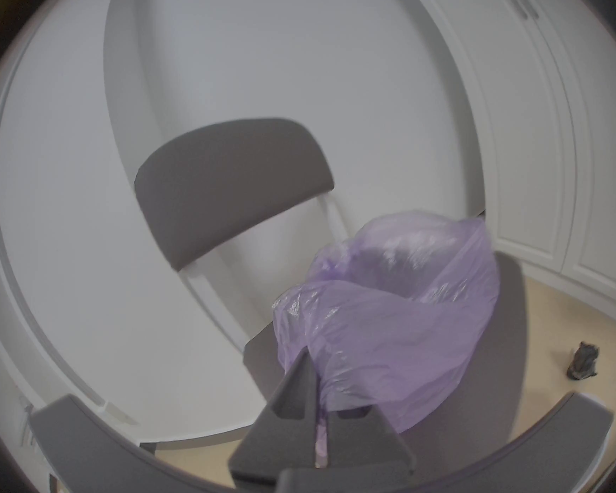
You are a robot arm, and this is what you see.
Prompt: Give the depth of pixel (232, 183) relative to the camera. Measure in cm.
Response: 29.2 cm

Prompt: Between pixel (466, 167) and pixel (314, 213), which is nearer the lens?
Response: pixel (314, 213)

Prompt: For the log: distance between pixel (466, 167) and pixel (232, 183)? Measure in cm.
Response: 118.4 cm

Prompt: Report the depth value at pixel (230, 231). Measure in cm.
Response: 28.9 cm

Prompt: What's the as-the-crow-flies distance from pixel (359, 113) to pixel (477, 186)? Measure in cm.
Response: 91.9 cm

